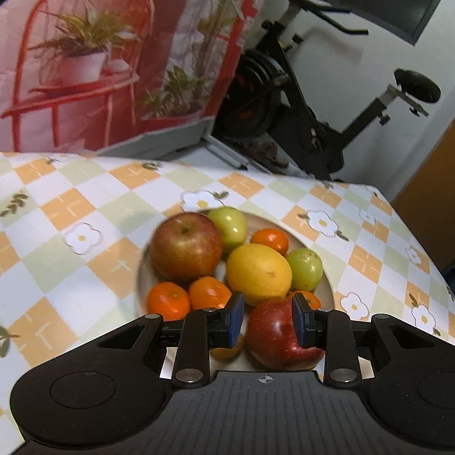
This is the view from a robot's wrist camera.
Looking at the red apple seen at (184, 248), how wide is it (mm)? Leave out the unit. 63
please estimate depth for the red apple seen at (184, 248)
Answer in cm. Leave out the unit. 20.3
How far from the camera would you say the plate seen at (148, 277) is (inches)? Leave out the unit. 8.5
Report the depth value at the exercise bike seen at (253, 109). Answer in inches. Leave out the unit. 45.9
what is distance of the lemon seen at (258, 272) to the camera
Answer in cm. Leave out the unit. 21.4
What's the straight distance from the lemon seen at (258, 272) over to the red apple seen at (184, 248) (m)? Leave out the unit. 0.063
